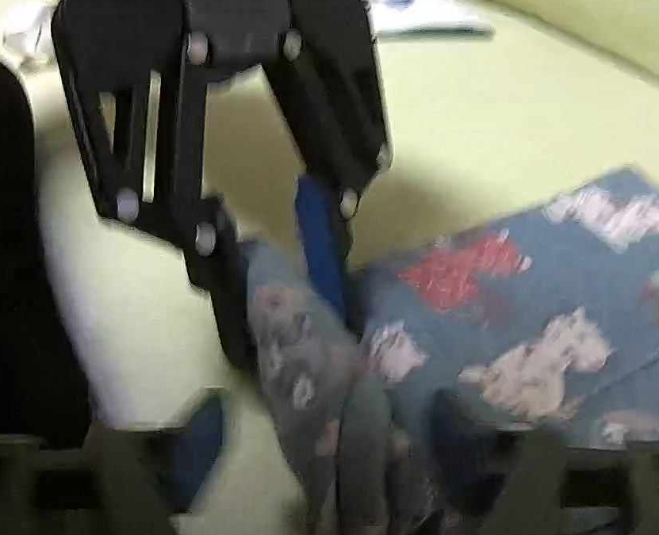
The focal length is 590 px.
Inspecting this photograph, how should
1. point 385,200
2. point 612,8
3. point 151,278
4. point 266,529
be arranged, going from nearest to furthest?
point 266,529
point 151,278
point 385,200
point 612,8

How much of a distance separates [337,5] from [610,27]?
392mm

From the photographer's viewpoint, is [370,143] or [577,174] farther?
[577,174]

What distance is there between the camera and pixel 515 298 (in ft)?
0.722

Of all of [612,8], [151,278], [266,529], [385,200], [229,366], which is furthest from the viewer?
[612,8]

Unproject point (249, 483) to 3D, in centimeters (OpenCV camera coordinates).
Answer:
(-2.4, 6.6, 17.1)

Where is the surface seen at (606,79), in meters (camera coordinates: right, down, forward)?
(0.260, -0.177, 0.496)

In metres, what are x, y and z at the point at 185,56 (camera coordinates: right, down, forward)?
(-0.044, -0.064, 0.168)

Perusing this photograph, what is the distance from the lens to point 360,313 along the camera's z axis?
0.218 metres

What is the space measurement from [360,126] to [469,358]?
93 mm

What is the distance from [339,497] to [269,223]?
18.9cm

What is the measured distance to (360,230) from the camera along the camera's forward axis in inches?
11.83

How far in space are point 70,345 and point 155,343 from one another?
41 mm

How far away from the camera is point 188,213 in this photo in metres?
0.173

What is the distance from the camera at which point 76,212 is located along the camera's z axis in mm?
293

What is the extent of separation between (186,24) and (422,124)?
0.842ft

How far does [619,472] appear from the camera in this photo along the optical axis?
0.258 ft

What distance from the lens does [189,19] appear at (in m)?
0.168

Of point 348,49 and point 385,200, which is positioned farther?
point 385,200

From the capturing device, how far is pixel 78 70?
0.146m

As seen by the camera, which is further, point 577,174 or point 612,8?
point 612,8

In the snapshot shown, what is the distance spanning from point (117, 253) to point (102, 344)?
5.6cm

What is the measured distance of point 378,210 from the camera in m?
0.316
